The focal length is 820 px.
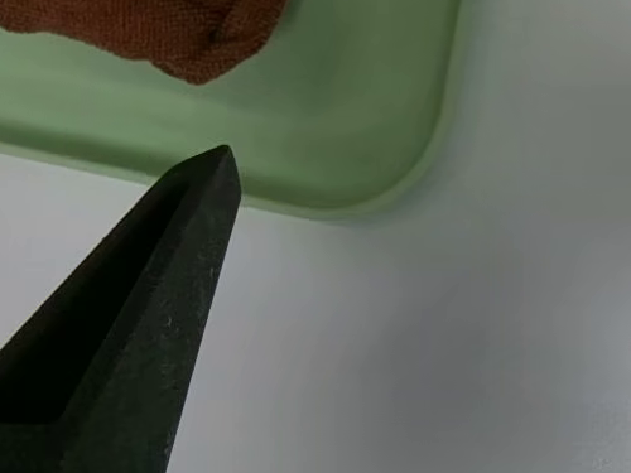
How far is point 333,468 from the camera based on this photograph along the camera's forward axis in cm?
23.9

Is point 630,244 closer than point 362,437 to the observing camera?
Yes

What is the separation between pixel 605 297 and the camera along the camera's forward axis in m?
0.21

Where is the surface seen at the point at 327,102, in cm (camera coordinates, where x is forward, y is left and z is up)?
(22.8, -0.4, 3.7)

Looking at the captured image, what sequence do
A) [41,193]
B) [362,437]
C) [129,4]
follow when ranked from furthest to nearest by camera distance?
[41,193], [362,437], [129,4]

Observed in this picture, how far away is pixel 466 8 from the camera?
0.21 meters

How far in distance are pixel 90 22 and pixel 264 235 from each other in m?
0.08

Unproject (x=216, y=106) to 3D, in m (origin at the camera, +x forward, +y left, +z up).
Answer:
(0.241, 0.027, 0.037)

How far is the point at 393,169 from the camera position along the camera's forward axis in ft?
0.73

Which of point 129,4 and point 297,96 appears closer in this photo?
point 129,4

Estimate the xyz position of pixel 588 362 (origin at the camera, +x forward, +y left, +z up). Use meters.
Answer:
(0.209, -0.072, -0.034)

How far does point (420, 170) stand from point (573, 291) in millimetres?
52

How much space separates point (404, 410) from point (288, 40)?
0.353 ft

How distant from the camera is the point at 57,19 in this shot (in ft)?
0.63

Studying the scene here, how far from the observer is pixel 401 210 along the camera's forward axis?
0.737 ft

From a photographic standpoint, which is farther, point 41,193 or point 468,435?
point 41,193

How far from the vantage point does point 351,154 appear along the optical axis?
227 mm

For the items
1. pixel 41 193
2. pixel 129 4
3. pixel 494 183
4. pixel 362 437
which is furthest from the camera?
pixel 41 193

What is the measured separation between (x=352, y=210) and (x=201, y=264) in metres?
0.12

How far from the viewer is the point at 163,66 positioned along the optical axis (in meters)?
0.20

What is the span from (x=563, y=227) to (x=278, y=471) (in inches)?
4.29

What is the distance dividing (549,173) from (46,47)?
0.15 metres

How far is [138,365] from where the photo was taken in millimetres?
89
